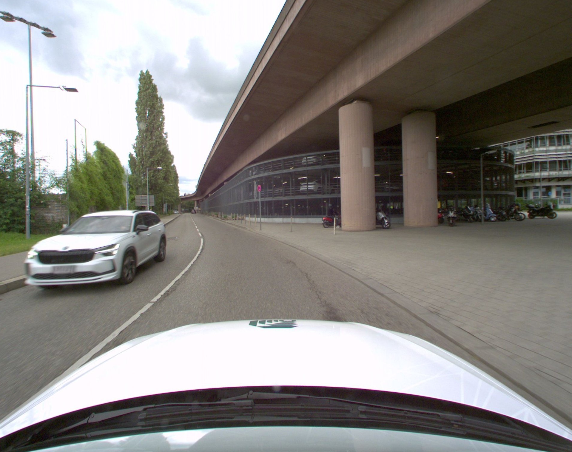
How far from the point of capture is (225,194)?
5531 cm

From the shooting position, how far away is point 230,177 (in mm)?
55042

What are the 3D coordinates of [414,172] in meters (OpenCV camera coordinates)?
(8.06, -3.39, 18.78)

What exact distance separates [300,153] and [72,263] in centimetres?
2913

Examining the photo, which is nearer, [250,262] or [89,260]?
[89,260]

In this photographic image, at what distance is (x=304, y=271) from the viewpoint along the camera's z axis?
679 centimetres

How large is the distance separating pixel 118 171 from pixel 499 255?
107ft

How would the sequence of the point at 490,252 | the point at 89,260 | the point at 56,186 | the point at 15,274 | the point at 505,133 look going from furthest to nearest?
1. the point at 505,133
2. the point at 56,186
3. the point at 490,252
4. the point at 15,274
5. the point at 89,260

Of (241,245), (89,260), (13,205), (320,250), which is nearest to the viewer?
(89,260)

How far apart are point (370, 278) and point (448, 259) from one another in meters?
2.85

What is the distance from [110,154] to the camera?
2866 cm

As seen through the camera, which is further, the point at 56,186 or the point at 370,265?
the point at 56,186

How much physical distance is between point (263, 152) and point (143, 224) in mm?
26359

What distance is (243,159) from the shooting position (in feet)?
141

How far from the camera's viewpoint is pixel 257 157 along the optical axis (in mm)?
35157

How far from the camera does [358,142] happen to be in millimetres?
16751

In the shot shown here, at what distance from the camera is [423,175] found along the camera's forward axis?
18546mm

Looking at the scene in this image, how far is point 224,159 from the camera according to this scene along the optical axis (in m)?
49.2

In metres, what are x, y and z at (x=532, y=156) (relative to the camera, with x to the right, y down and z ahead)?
(42.42, -12.03, 52.28)

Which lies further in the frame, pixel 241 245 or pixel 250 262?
pixel 241 245

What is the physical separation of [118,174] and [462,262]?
110 ft

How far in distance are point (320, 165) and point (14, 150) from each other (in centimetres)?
2158

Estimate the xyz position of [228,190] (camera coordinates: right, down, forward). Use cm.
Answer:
(-1017, -611, 4978)
